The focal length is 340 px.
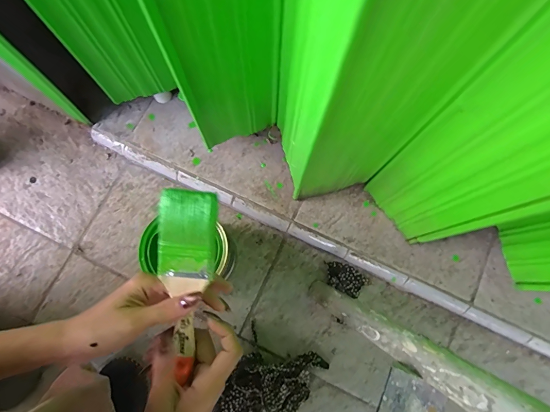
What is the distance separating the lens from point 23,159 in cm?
56.6

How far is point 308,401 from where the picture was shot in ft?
1.632

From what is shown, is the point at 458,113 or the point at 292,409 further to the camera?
the point at 292,409

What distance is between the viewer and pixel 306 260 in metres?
0.545

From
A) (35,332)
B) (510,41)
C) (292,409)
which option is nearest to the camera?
(510,41)

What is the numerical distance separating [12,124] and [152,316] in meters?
0.506

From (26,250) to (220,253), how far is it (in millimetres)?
342

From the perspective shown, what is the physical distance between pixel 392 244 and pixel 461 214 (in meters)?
0.172

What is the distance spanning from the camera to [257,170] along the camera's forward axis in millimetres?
545

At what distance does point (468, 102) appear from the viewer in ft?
0.876

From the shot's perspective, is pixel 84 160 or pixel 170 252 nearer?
pixel 170 252

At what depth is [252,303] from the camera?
1.736 ft

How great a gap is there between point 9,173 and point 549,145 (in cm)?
70.6

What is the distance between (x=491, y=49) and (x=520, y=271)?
35.7cm

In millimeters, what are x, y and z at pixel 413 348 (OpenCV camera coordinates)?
(125, 129, 305)

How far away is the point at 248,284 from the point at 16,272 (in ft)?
1.182

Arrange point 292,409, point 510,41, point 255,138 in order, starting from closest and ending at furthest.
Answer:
point 510,41 < point 292,409 < point 255,138

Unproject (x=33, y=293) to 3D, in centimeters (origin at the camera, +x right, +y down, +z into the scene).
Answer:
(-37.2, 13.5, 52.3)

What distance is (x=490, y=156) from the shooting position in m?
0.282

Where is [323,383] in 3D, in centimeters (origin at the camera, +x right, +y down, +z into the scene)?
(7.2, 26.5, 50.7)

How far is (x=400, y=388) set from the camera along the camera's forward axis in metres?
0.282

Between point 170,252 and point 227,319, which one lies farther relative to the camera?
point 227,319

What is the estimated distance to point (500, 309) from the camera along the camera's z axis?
1.658 feet
